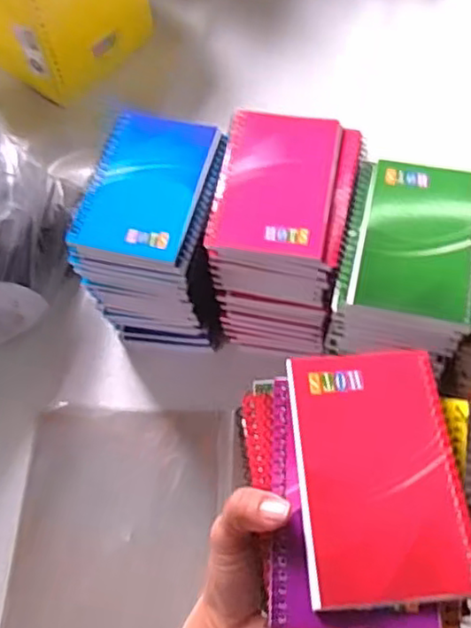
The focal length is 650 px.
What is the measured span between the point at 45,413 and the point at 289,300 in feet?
0.748

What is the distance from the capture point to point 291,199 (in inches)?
18.49

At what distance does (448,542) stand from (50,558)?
0.316 metres

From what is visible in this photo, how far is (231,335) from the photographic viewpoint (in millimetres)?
576

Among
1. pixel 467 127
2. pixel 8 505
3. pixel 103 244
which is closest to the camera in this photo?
pixel 103 244

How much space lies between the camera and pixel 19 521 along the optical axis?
1.690 ft

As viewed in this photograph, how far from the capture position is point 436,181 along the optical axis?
475 millimetres

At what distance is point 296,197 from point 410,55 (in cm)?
39.7

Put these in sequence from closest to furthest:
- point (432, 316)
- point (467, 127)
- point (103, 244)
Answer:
point (432, 316) → point (103, 244) → point (467, 127)

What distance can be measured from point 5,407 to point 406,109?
531 millimetres

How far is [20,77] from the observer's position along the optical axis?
2.322 ft

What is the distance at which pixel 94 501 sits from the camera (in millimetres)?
520

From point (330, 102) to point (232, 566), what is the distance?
1.791 feet

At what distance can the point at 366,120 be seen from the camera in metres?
0.730

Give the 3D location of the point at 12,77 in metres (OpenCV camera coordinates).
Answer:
(-0.241, -0.257, 0.715)

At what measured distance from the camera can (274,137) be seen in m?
0.494

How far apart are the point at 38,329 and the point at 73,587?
0.750 ft

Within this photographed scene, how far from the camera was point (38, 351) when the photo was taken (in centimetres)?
58.6

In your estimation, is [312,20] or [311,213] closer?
[311,213]

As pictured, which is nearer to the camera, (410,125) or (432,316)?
(432,316)

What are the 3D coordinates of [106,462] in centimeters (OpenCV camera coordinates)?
(-10.5, 12.2, 53.6)

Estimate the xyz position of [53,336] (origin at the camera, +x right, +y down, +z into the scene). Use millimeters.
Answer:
(-166, 20, 599)
